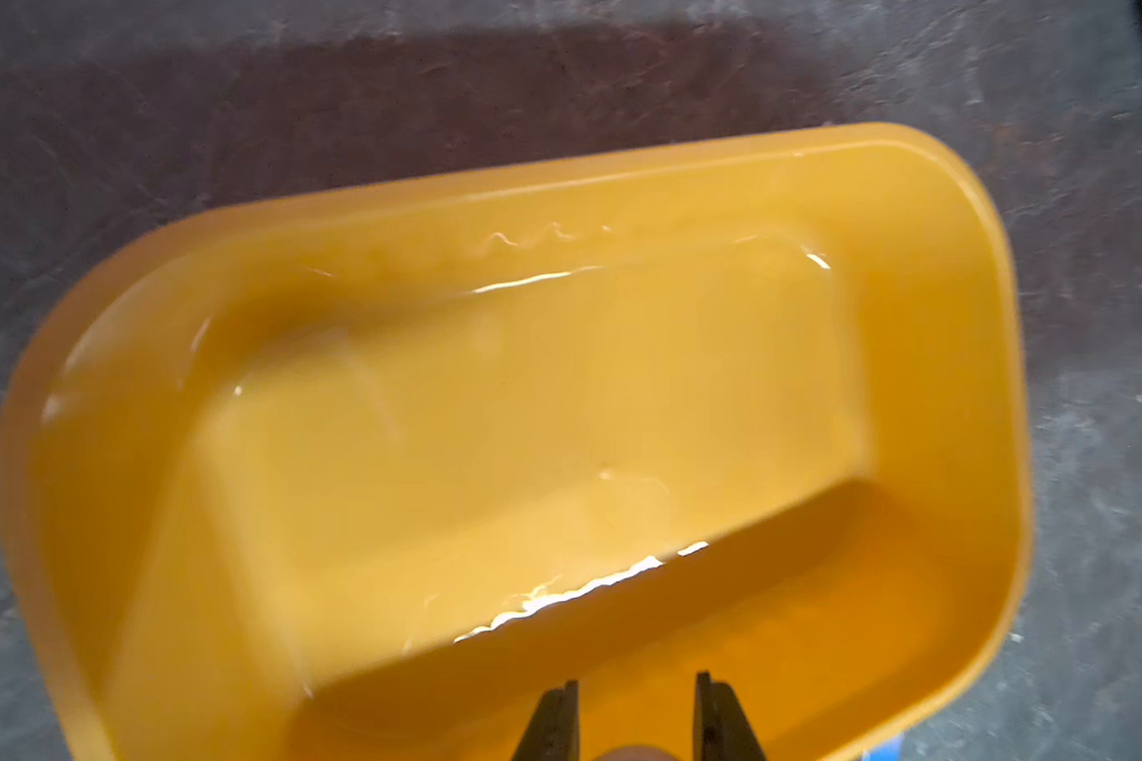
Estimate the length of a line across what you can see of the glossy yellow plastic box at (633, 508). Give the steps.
Actual size ≈ 24.8 cm
Endpoints: (19, 595), (1025, 454)
Size in pixels = √((1025 − 19)² + (595 − 454)²) = 1016 px
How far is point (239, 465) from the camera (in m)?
0.158
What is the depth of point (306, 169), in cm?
16.5
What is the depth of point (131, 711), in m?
0.111
